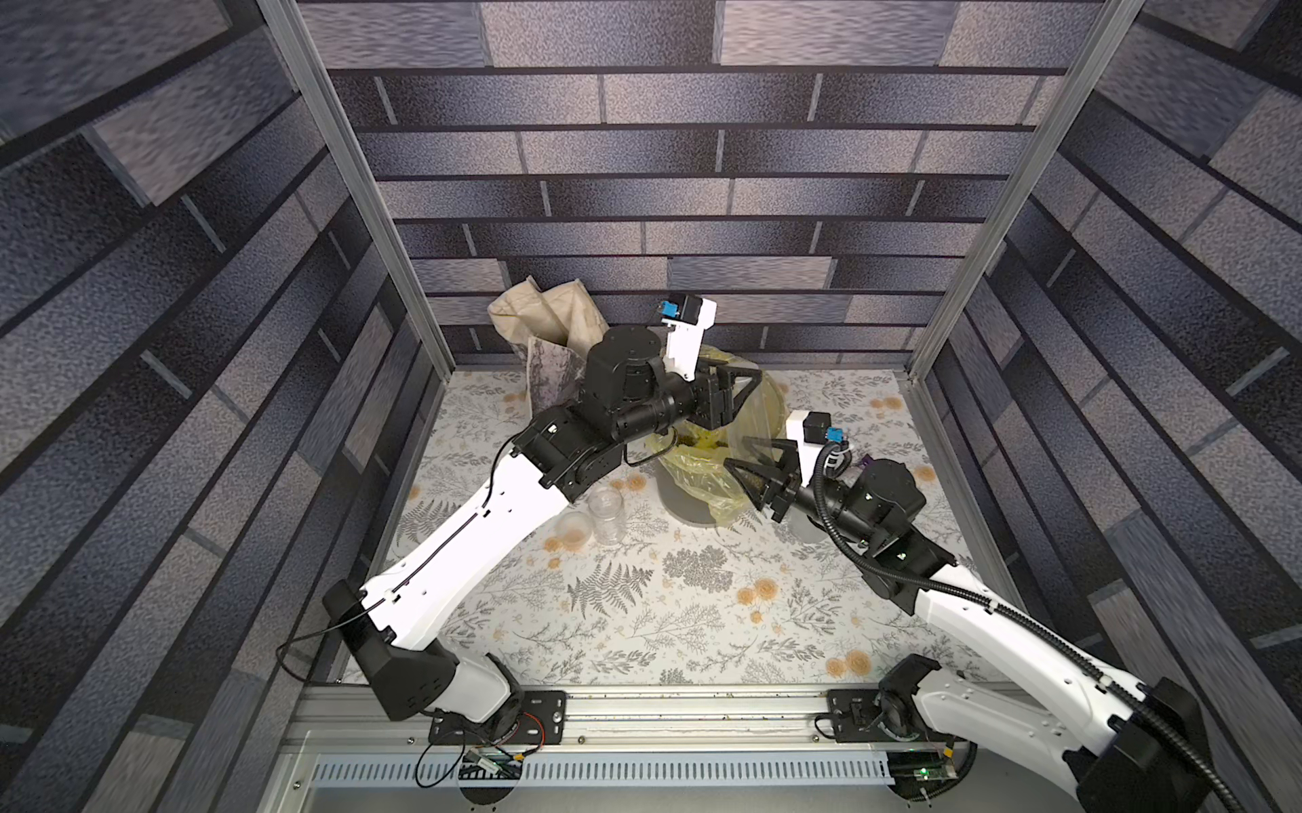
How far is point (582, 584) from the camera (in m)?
0.893
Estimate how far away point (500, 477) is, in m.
0.450
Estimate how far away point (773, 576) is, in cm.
90.3
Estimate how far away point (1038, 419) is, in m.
0.872
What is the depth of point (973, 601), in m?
0.509
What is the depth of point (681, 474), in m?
0.754
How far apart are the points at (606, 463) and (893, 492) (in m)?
0.317
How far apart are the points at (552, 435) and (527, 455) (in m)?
0.029
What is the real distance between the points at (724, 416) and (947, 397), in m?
0.877
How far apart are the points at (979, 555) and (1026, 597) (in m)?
0.102
